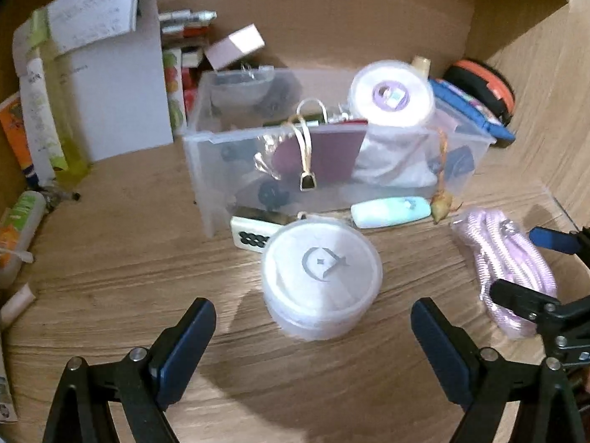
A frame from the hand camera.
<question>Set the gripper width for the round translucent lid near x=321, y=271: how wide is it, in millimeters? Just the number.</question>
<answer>63</answer>
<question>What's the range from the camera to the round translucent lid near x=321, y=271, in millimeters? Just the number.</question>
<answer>128</answer>
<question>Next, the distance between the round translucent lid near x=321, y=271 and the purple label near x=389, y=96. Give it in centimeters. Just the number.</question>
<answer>14</answer>
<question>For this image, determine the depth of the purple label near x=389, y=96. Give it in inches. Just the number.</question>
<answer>7</answer>
